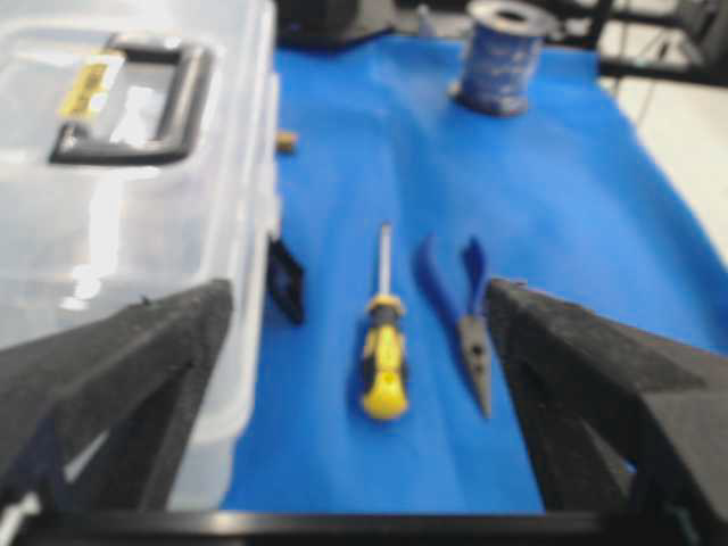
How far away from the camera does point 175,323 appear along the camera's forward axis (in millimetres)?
131

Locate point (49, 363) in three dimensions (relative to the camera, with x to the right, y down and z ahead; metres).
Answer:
(-0.044, 0.014, 0.105)

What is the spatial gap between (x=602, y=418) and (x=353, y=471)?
10.96 inches

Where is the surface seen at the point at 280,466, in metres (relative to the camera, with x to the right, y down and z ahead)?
(-0.035, 0.099, 0.361)

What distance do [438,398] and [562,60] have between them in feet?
1.69

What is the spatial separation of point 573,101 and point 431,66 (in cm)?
14.9

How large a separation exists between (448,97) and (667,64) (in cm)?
31.8

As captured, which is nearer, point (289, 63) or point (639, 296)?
point (639, 296)

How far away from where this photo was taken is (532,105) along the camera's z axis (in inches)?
28.15

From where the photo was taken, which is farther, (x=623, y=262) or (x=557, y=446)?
(x=623, y=262)

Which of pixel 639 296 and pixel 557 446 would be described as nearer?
pixel 557 446

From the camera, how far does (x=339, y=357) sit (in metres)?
0.42

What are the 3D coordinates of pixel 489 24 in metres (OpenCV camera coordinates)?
(0.126, -0.222, 0.656)

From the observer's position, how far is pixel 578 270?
0.52m

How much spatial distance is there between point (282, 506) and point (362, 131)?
0.37 metres

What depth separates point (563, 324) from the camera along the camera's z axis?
12.4 centimetres

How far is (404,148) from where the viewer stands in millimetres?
616

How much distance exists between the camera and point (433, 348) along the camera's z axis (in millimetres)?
443

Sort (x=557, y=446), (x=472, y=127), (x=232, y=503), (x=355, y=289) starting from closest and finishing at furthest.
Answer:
(x=557, y=446) < (x=232, y=503) < (x=355, y=289) < (x=472, y=127)

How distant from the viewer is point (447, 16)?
88.4 cm

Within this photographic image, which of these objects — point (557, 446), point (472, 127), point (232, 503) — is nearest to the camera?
point (557, 446)

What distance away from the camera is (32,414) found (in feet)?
0.30

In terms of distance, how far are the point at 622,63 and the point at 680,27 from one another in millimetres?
185
